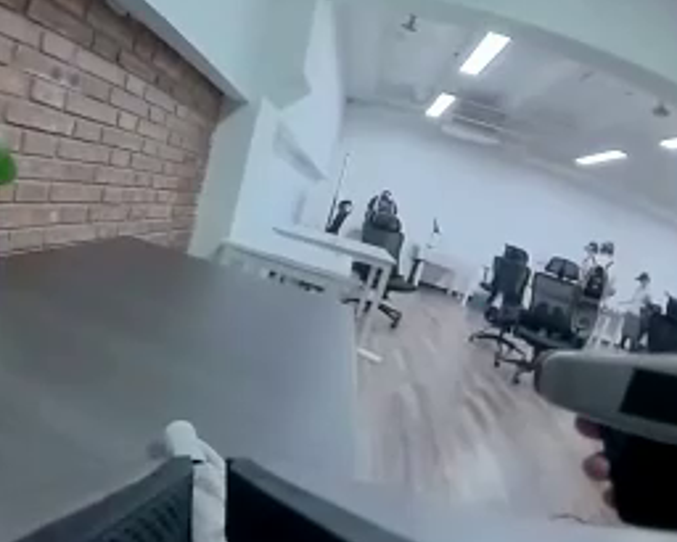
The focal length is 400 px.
| viewer distance to the point at (408, 196) | 633 centimeters |
| camera depth of the point at (405, 342) | 403 centimeters |
| the point at (493, 48) z-depth | 386 centimeters |
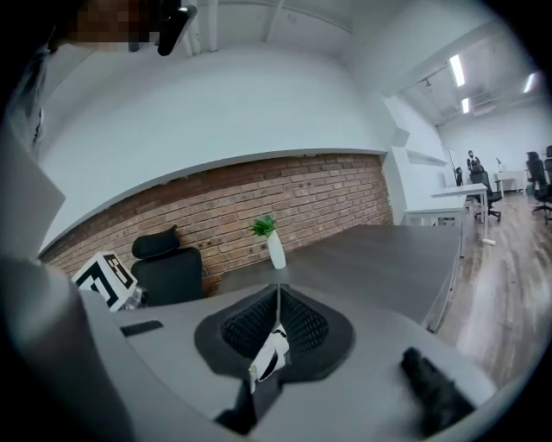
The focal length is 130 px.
| viewer distance to the point at (203, 156) | 67 centimeters |
| camera depth of the point at (305, 100) | 85 centimeters |
| the point at (324, 249) z-depth | 77 centimeters |
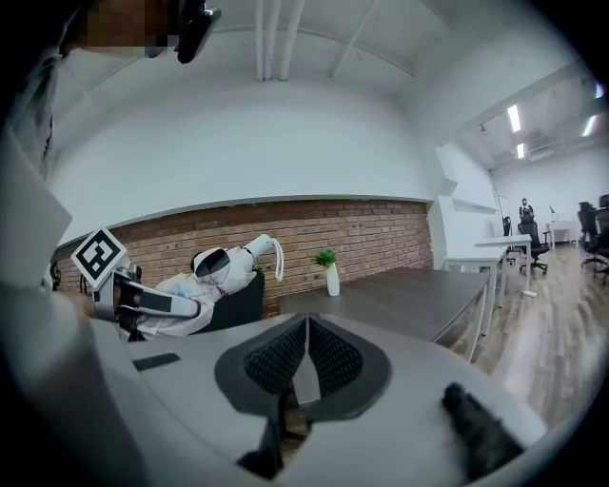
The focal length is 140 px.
| viewer distance to the point at (252, 204) | 101 centimeters |
| camera depth of the potted plant at (328, 269) | 87 centimeters |
| the umbrella at (205, 276) z-depth | 20 centimeters |
